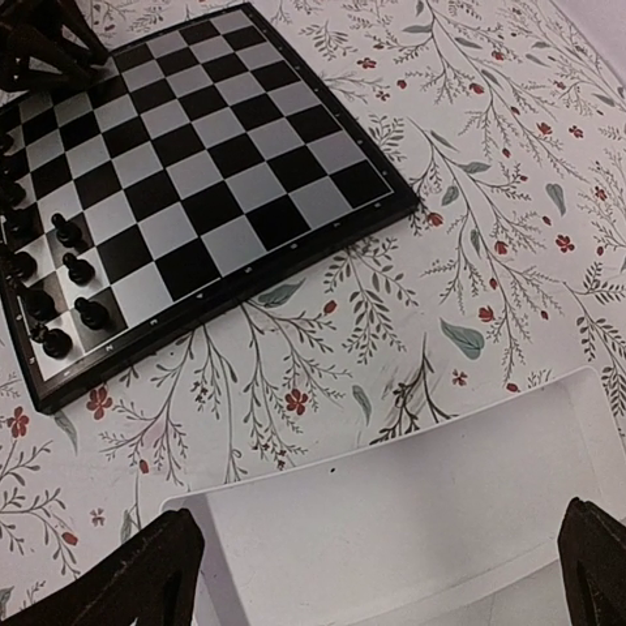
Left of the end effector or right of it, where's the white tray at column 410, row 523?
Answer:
I'd say right.
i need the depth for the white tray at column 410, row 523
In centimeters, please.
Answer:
About 23.7 centimetres from the camera.
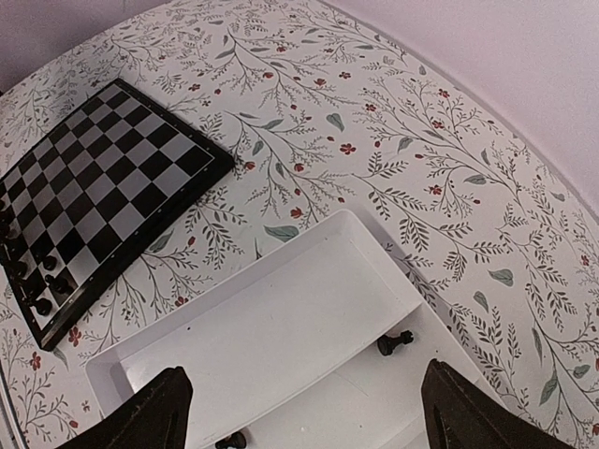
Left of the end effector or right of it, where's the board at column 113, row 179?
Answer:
I'd say left.
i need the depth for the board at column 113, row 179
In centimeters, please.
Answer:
About 31.0 centimetres from the camera.
